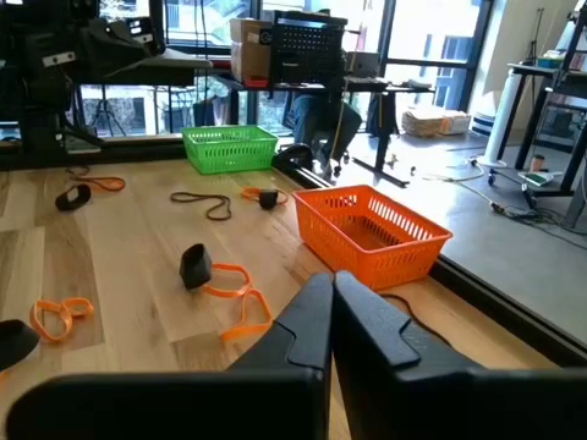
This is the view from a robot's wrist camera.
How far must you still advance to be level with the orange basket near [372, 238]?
35.1 centimeters
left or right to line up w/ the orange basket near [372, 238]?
Right
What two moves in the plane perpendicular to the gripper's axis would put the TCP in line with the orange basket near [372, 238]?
Right 8.0 centimeters and down 13.7 centimeters
